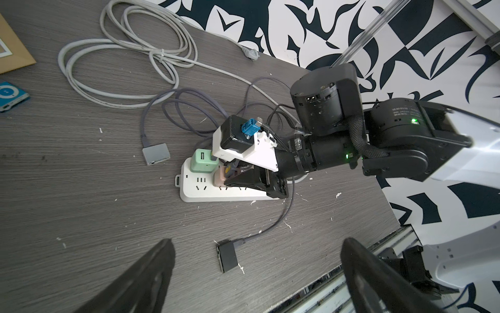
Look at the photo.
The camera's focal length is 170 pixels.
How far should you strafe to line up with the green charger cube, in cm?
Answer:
left: 8.6 centimetres
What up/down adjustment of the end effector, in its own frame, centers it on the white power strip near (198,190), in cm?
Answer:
down: 11.3 centimetres
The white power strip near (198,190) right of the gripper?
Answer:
no
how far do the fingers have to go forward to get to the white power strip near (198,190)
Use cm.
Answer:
approximately 18.7 centimetres
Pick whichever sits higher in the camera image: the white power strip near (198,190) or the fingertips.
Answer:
the white power strip near (198,190)
